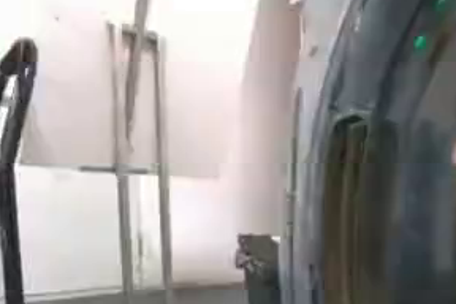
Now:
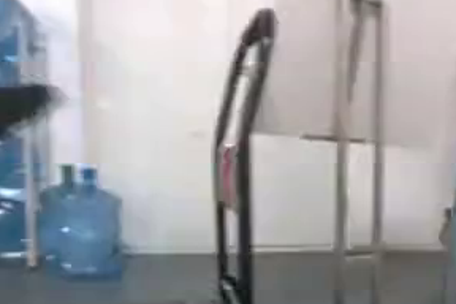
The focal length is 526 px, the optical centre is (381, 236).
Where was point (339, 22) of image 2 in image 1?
[113, 56]
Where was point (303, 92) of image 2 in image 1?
[75, 123]
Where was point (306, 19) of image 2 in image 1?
[75, 51]
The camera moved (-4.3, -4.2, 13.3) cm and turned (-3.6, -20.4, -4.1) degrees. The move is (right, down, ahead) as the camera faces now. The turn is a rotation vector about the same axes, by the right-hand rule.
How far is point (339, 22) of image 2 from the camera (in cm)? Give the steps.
Same point in image 1: (113, 56)
Lens distortion: small
Corrected for the turn = (113, 56) rotated by (3.6, 20.4, 4.1) degrees = (330, 27)
Parallax in x = 330 - 339 = -9 px, too small to triangulate
Estimated depth ≈ 131.2 cm
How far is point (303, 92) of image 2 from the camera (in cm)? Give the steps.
Same point in image 1: (75, 123)
Lens distortion: small
Corrected for the turn = (75, 123) rotated by (3.6, 20.4, 4.1) degrees = (296, 91)
Parallax in x = 296 - 303 = -7 px, too small to triangulate
Estimated depth ≈ 134.1 cm
